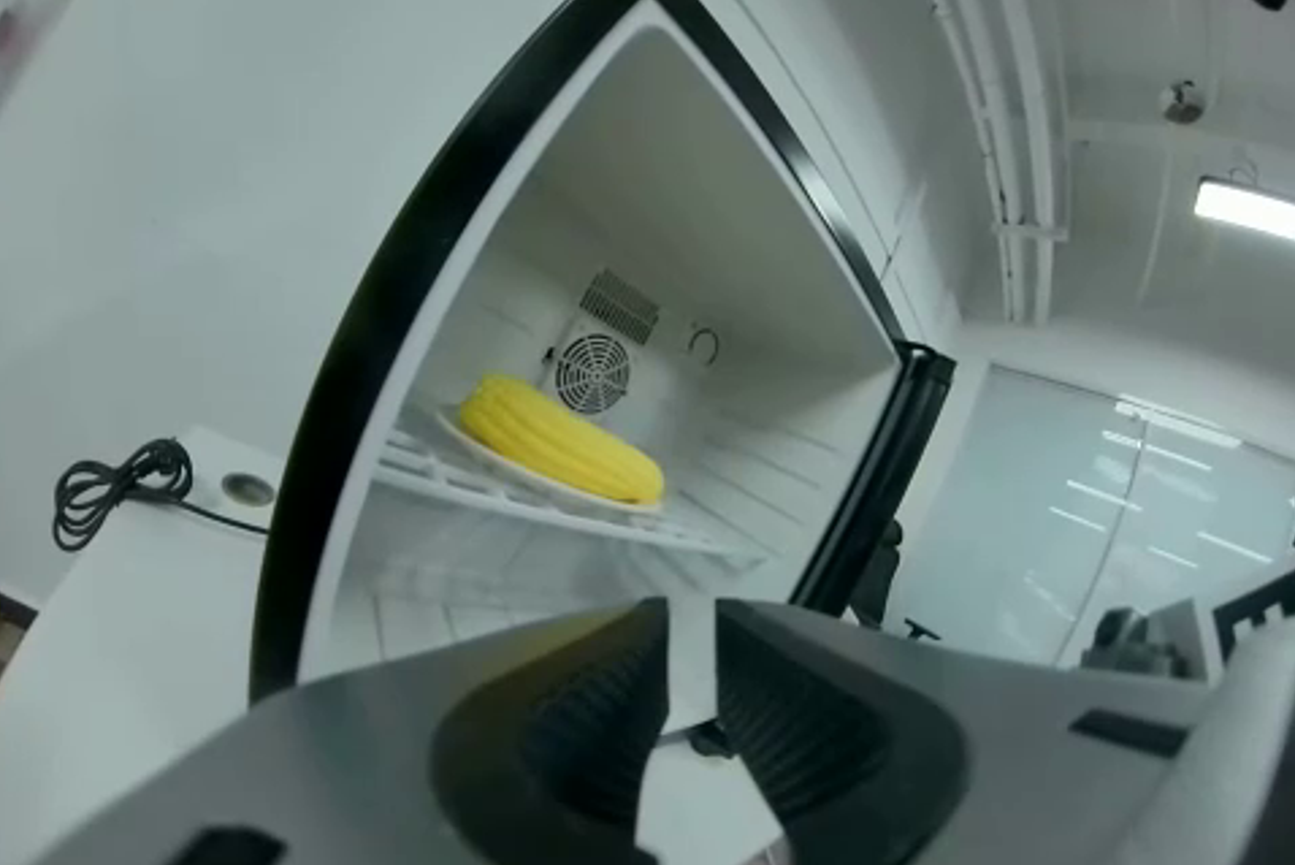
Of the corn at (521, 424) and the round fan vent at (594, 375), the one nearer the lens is the corn.
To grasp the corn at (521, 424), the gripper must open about 45mm.
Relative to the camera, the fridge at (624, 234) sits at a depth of 377mm.
